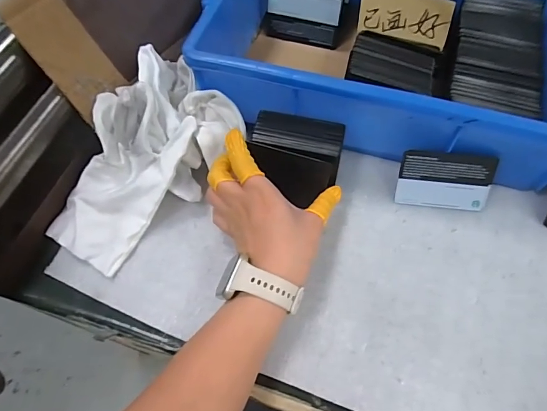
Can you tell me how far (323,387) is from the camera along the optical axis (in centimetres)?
31.1

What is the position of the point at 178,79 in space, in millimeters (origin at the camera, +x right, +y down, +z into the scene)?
(-100, -133, 433)

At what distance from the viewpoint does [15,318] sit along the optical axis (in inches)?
42.43

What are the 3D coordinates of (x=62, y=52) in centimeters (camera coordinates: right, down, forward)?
(-18.7, -13.6, 37.2)

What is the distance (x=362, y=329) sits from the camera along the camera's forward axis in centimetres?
33.0

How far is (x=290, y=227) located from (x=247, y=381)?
0.12 m

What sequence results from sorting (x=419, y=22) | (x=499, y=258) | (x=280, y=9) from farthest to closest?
(x=280, y=9)
(x=419, y=22)
(x=499, y=258)

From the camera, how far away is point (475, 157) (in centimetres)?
35.5

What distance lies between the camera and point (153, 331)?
35.3cm

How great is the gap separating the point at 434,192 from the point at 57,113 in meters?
0.37

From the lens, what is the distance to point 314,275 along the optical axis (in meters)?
0.36

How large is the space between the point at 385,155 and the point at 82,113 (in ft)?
0.99

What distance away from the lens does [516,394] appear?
0.977 ft

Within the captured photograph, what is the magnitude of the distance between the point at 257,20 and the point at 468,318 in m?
0.40

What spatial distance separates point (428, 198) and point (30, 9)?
1.254 ft

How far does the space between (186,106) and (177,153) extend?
2.65 inches

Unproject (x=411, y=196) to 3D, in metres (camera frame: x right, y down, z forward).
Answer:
(0.137, -0.009, 0.377)

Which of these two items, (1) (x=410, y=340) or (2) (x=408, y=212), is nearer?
(1) (x=410, y=340)

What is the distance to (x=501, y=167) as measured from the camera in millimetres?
355

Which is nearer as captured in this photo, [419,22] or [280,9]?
[419,22]

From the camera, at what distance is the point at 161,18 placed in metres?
0.43

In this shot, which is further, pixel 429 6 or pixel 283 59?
pixel 283 59

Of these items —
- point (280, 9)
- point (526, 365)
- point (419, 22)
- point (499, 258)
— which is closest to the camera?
point (526, 365)
